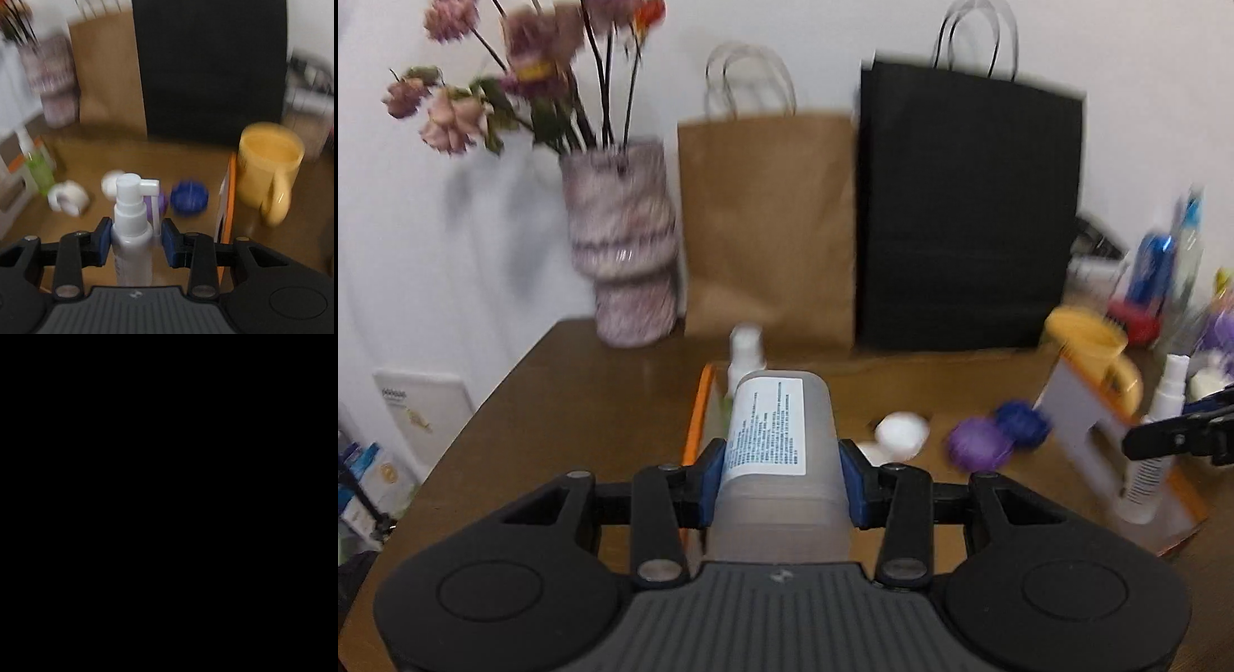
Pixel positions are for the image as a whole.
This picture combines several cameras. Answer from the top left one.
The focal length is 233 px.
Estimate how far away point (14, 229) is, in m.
0.336
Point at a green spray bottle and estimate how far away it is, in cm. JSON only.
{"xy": [37, 168], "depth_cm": 35.0}
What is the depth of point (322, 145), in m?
0.319
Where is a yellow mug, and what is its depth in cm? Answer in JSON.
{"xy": [265, 171], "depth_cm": 25.2}
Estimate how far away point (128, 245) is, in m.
0.119
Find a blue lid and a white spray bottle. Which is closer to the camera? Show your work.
Blue lid: at (189, 196), depth ≈ 31.0 cm
White spray bottle: at (131, 230), depth ≈ 11.8 cm
Comparison: 11.8 < 31.0
Closer to the camera: white spray bottle
